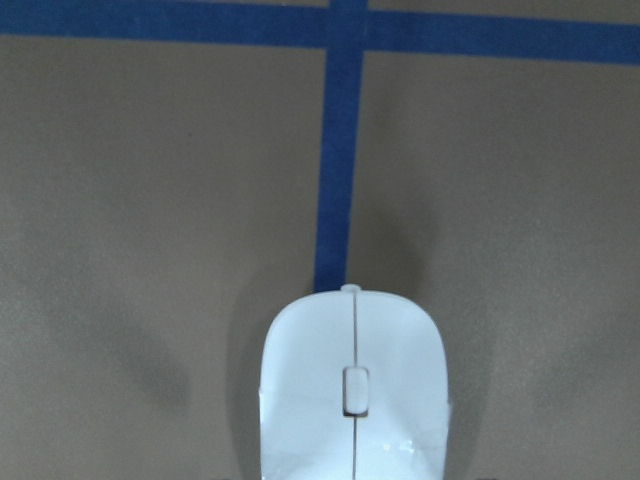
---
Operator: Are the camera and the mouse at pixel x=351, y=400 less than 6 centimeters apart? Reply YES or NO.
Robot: NO
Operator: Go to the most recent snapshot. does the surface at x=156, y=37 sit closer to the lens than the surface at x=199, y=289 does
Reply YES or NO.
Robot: YES
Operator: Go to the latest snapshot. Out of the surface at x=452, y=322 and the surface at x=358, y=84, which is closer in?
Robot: surface at x=358, y=84
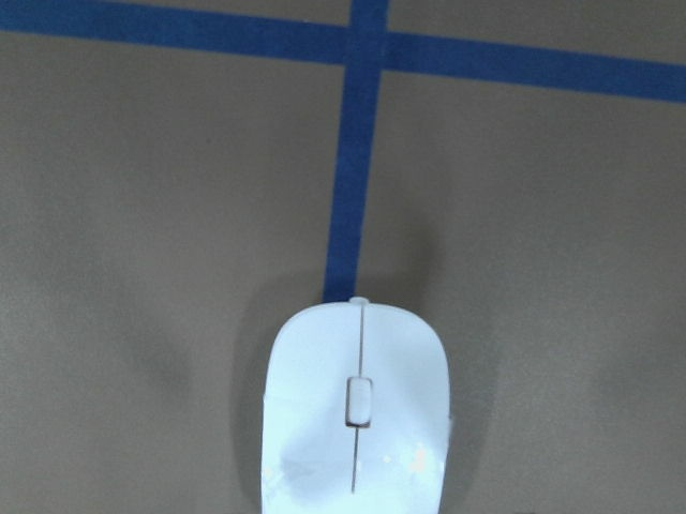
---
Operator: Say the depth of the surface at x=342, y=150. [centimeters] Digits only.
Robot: 14.4
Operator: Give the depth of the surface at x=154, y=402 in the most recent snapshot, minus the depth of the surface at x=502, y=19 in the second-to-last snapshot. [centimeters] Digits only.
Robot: 4.9
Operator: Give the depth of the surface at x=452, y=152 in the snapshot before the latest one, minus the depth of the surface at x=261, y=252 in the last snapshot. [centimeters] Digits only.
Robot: -2.1
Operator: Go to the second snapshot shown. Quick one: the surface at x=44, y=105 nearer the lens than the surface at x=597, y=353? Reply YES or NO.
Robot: YES
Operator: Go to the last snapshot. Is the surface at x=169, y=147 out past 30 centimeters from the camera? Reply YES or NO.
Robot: NO
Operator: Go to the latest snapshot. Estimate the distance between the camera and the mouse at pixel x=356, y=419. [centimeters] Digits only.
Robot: 14.7
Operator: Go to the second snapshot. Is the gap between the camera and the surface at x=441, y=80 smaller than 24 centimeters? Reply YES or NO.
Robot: YES
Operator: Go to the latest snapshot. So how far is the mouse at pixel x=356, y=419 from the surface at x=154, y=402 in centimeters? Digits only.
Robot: 7.2
